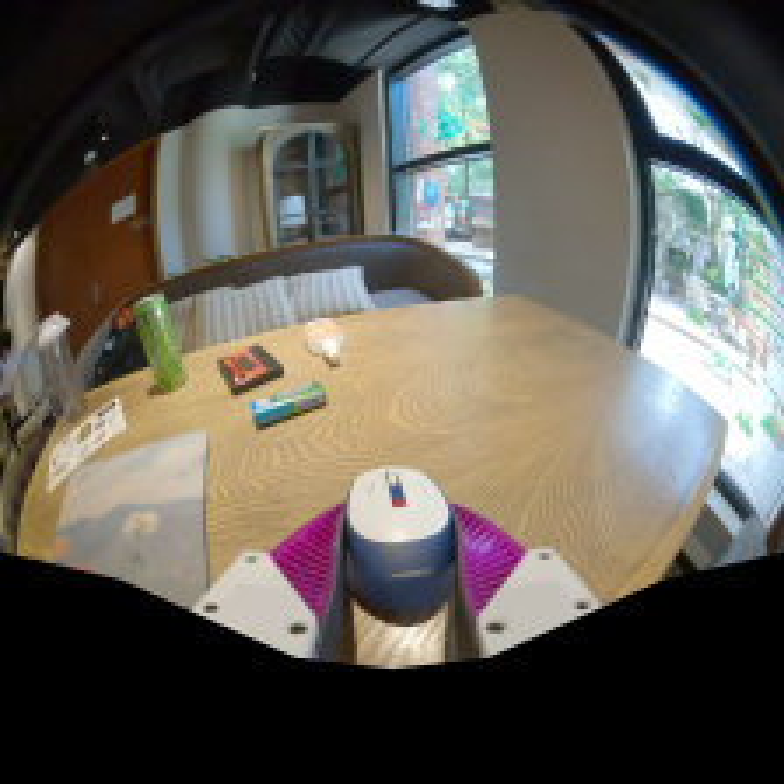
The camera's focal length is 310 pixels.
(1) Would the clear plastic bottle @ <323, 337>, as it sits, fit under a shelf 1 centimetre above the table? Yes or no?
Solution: no
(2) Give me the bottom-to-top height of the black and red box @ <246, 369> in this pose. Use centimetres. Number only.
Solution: 1.6
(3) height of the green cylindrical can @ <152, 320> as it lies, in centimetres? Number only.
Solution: 14.0
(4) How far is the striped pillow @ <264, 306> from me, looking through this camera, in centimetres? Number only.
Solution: 111.3
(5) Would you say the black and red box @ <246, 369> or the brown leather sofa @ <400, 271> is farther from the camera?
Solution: brown leather sofa
